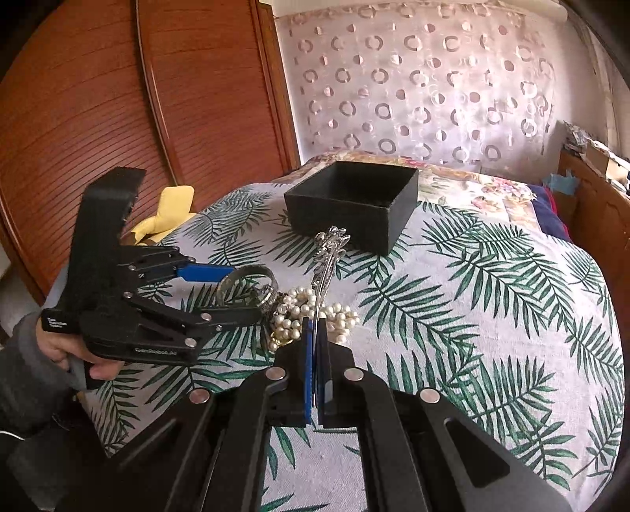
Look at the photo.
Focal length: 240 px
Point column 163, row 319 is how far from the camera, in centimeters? 13.8 centimeters
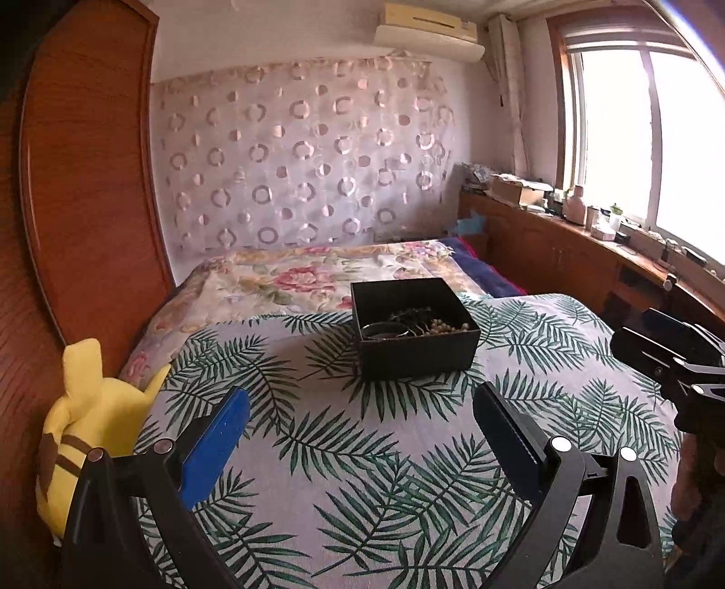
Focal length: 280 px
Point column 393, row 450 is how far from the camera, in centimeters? 21.9 centimeters
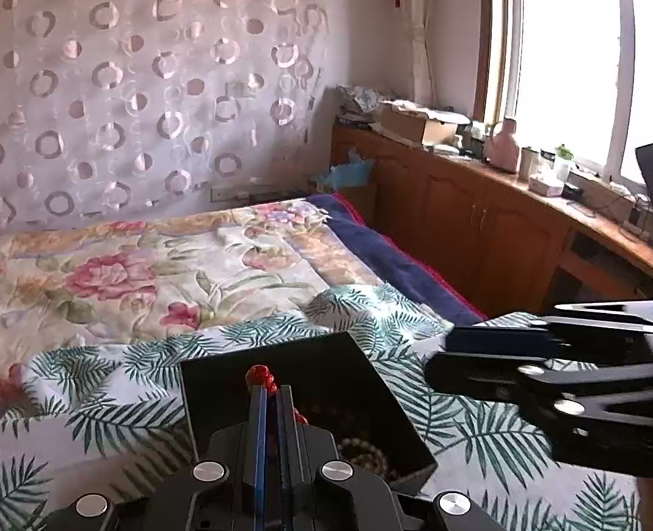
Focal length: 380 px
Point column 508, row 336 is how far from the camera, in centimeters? 16.0 centimeters
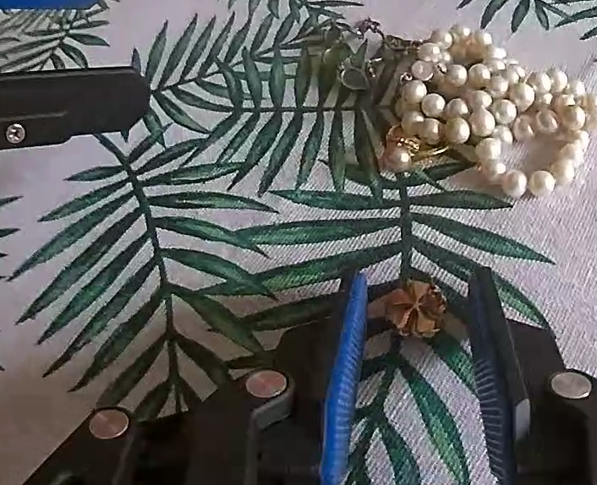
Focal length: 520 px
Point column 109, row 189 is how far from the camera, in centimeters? 17.5 centimeters
